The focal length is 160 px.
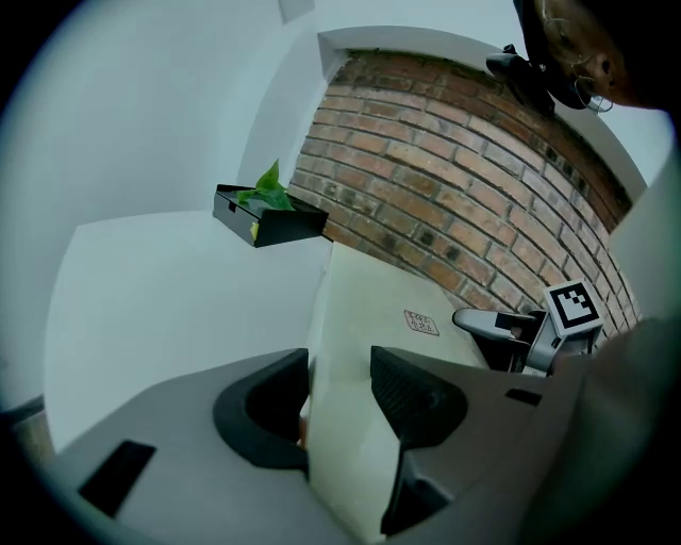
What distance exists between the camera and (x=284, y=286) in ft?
0.879

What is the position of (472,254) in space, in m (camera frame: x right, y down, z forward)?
(0.362, -0.045, 0.367)

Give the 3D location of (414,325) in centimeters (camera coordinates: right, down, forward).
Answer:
(7.1, 5.2, 14.3)

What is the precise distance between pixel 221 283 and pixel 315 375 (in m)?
0.211

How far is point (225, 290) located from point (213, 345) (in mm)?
89

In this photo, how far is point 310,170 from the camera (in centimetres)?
52.8

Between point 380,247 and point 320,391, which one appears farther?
point 380,247

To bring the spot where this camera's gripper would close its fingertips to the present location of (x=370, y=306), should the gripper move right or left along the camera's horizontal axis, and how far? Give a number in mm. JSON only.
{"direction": "right", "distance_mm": 19}

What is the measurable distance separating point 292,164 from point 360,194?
31.2 cm

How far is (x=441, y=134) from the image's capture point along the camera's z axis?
325 millimetres

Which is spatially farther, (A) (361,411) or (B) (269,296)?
(B) (269,296)

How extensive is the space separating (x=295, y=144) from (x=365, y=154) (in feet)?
0.922

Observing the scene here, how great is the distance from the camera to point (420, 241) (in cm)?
42.6

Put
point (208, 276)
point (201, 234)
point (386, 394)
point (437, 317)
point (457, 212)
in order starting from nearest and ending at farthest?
1. point (386, 394)
2. point (437, 317)
3. point (208, 276)
4. point (201, 234)
5. point (457, 212)

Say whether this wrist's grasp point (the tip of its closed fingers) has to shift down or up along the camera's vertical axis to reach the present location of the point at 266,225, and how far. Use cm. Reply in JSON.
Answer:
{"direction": "up", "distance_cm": 15.1}

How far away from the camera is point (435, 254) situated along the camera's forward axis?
1.361ft

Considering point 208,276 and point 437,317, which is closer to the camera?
point 437,317

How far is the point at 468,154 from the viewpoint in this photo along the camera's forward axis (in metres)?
0.309

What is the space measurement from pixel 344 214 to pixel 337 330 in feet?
1.503

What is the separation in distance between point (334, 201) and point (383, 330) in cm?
48.4

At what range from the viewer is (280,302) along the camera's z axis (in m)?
0.235

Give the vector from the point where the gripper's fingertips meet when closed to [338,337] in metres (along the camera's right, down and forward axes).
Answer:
(-0.009, -0.005, 0.002)

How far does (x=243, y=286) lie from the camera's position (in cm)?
22.7

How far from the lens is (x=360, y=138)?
42.6 centimetres

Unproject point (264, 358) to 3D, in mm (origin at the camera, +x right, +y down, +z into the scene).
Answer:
(-40, 46, 74)

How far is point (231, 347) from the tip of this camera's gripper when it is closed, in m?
0.140

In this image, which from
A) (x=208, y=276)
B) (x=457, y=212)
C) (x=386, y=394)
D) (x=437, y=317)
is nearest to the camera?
(x=386, y=394)
